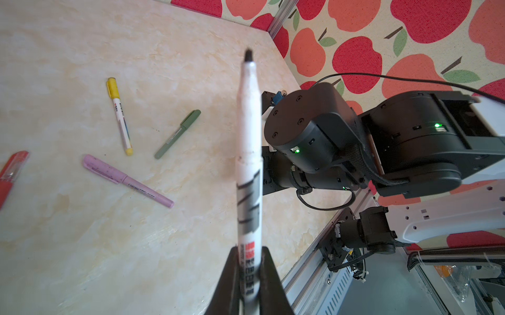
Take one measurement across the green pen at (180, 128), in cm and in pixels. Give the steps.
Physical size ≈ 13.5 cm
Opposite edges: (154, 157), (199, 109)
Size in pixels = √((199 - 154)² + (157 - 109)²) = 66 px
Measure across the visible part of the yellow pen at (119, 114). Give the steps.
Physical size ≈ 14.2 cm
Opposite edges: (110, 77), (129, 155)
Size in pixels = √((129 - 110)² + (155 - 77)²) = 80 px
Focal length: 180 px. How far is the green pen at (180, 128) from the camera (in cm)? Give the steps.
Distance from the camera = focal length · physical size / size in pixels = 180 · 13.5 / 66 = 36.8 cm
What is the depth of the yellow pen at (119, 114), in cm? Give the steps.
Distance from the camera = focal length · physical size / size in pixels = 180 · 14.2 / 80 = 31.9 cm
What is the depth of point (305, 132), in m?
0.141
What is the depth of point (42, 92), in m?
0.263
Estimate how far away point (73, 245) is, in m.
0.218
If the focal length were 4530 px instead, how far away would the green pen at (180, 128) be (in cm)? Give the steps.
Distance from the camera = focal length · physical size / size in pixels = 4530 · 13.5 / 66 = 926.6 cm
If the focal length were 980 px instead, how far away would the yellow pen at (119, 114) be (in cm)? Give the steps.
Distance from the camera = focal length · physical size / size in pixels = 980 · 14.2 / 80 = 173.9 cm
